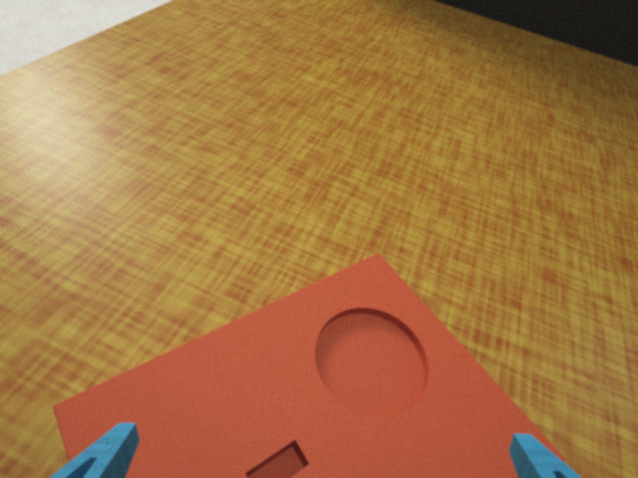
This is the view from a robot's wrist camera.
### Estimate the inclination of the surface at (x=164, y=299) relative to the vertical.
90 degrees.

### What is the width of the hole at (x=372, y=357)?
0.047 m.

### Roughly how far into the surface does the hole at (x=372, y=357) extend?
0.005 m.

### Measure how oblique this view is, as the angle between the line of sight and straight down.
43 degrees.

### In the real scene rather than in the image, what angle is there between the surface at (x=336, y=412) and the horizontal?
0 degrees.

